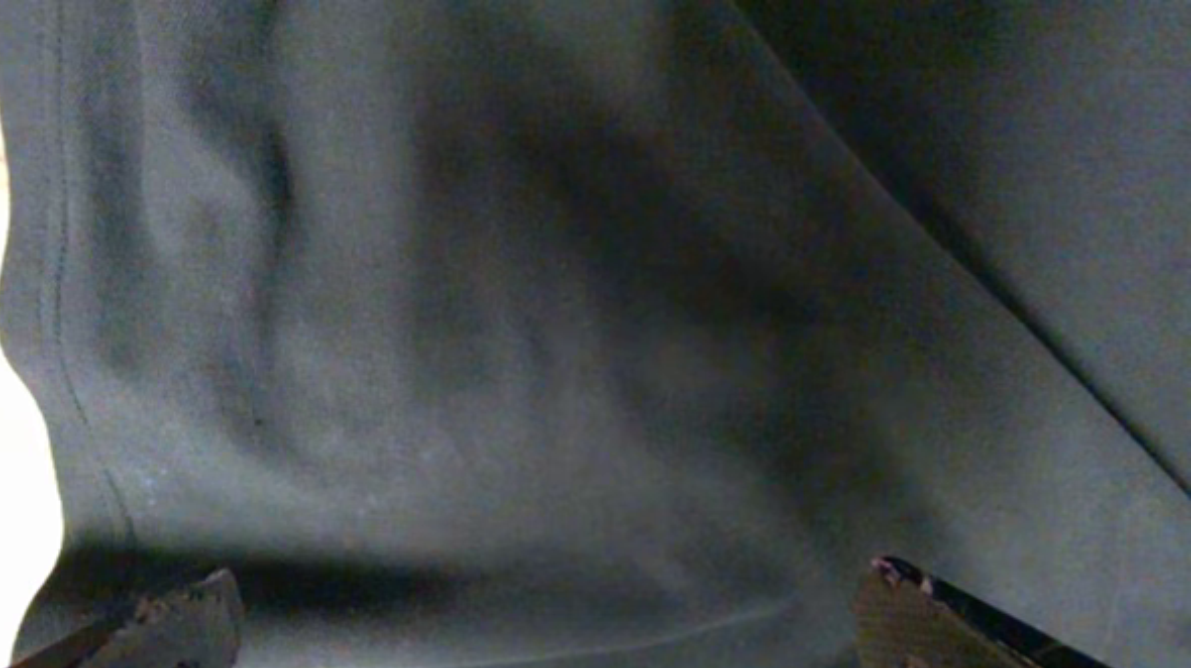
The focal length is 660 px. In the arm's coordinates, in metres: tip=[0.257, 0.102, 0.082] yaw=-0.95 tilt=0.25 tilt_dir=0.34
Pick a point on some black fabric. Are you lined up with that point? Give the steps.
Black fabric: at (507, 350)
Spot straight below the gripper: (522, 409)
Gap right in the picture ≈ -0.004 m
Gap up in the picture ≈ 0.018 m
Picture right, in the arm's axes = (cos(yaw), sin(yaw)) = (cos(-0.95), sin(-0.95)) = (0.582, -0.813)
Picture up, in the arm's axes = (-sin(yaw), cos(yaw)) = (0.813, 0.582)
Move = gap right * picture right + gap up * picture up = -0.004 * (0.582, -0.813) + 0.018 * (0.813, 0.582) = (0.012, 0.014) m
Goal = tip + move = (0.257, 0.102) + (0.012, 0.014) = (0.269, 0.116) m
Length of the move = sqrt(0.012^2 + 0.014^2) = 0.018 m
Lined up (within 0.02 m)? 0.018 < 0.02, so yes
